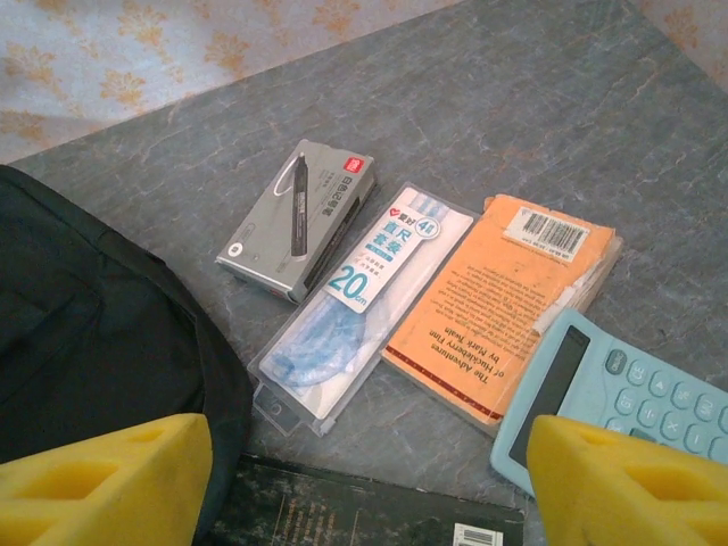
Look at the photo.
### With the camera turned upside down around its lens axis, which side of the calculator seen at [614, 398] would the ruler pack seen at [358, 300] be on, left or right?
Right.

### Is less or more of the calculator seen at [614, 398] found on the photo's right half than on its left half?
More.

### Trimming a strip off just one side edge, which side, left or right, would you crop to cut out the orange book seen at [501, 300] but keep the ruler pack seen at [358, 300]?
Right.

